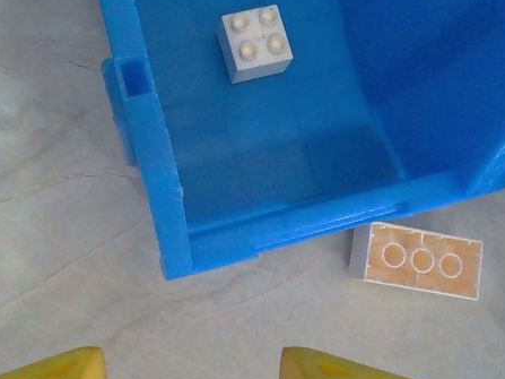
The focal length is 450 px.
Is a right pan the correct fix for the cream lego located at column 418, row 259 being off-centre?
Yes
Would 'it's to the right of the cream lego located at column 418, row 259' be a correct hint for locating the white lego located at column 258, row 42 in this photo?
No
Sweeping a ruler's edge bottom-to-top across the picture, which object does it meet first, the cream lego located at column 418, row 259 or the white lego located at column 258, row 42?
The cream lego
